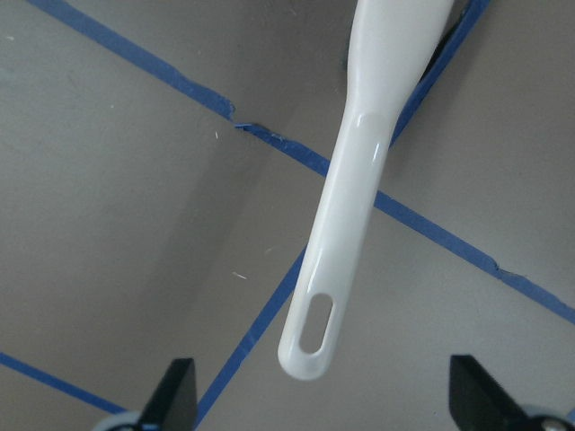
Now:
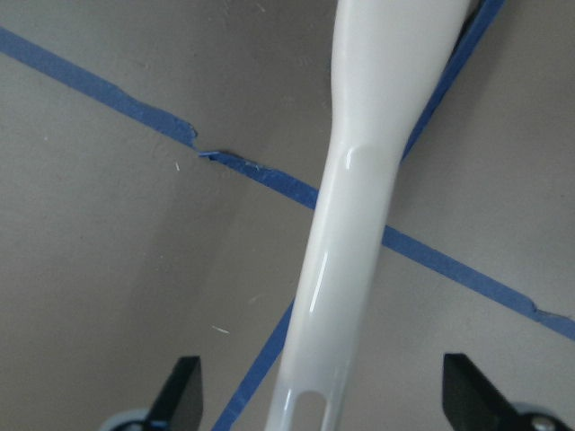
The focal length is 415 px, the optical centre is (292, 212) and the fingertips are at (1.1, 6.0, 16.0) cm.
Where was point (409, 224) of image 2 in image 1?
[398, 191]
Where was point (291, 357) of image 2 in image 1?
[306, 277]
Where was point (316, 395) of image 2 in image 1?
[326, 296]
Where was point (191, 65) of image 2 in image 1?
[235, 53]
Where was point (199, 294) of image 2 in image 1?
[225, 244]
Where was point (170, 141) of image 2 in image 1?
[212, 114]
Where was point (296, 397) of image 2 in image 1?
[310, 298]
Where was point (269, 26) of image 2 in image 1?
[298, 26]
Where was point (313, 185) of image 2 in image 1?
[324, 155]
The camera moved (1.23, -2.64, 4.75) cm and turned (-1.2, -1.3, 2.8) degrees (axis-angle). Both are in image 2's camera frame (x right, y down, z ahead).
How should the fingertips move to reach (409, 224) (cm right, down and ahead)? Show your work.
Match in image 1: (398, 191)
Lens distortion: small
Corrected for the turn = (398, 191) rotated by (1.2, 1.3, -2.8) degrees = (407, 177)
Shift in y = 177 - 224 = -47 px
Pixels from centre = 177 - 212 = -35 px
Depth = (focal length * move down - pixels from centre * move ahead) / shift = (415 * (-2.64) - (-35) * 4.75) / (-47) = (-1095.6 - (-166.25)) / (-47) = -929.35 / (-47) = 19.8 cm
Right of the camera = (x - centre x) * depth / focal length = (409 - 292) * 19.8 / 415 = 5.6 cm
Down from the camera = (y - centre y) * depth / focal length = (224 - 212) * 19.8 / 415 = 0.6 cm
From the fingertips = (right, down, depth) - fingertips = (5.6, 0.6, 19.8) - (1.1, 6.0, 16.0) = (4.5, -5.4, 3.8) cm
Would closing now pinch that exact spot? no
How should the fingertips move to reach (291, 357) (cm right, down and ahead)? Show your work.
Match in image 1: (306, 277)
Lens distortion: small
Corrected for the turn = (306, 277) rotated by (1.2, 1.3, -2.8) degrees = (318, 267)
Shift in y = 267 - 357 = -90 px
Pixels from centre = 267 - 212 = 55 px
Depth = (focal length * move down - pixels from centre * move ahead) / shift = (415 * (-2.64) - 55 * 4.75) / (-90) = (-1095.6 - 261.25) / (-90) = -1356.85 / (-90) = 15.1 cm
Right of the camera = (x - centre x) * depth / focal length = (291 - 292) * 15.1 / 415 = 0.0 cm
Down from the camera = (y - centre y) * depth / focal length = (357 - 212) * 15.1 / 415 = 5.3 cm
From the fingertips = (right, down, depth) - fingertips = (0.0, 5.3, 15.1) - (1.1, 6.0, 16.0) = (-1.1, -0.7, -0.9) cm
Would closing now pinch that exact spot? yes
